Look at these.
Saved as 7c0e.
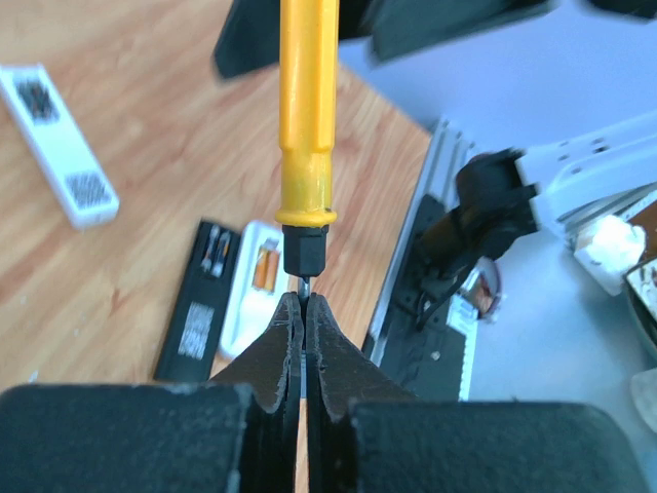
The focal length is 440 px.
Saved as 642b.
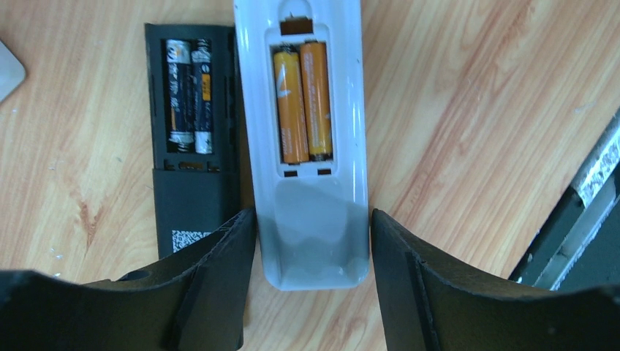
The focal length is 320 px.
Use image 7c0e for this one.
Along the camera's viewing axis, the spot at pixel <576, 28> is 61.6 centimetres out.
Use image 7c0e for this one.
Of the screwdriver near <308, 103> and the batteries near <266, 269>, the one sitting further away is the batteries.
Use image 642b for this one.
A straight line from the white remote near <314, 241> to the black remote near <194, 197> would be 5.6 centimetres long.
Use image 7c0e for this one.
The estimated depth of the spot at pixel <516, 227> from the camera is 43.8 centimetres.
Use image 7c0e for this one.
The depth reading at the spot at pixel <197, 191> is 41.4 centimetres.
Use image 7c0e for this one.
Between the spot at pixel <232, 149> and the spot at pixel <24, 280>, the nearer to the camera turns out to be the spot at pixel <24, 280>.
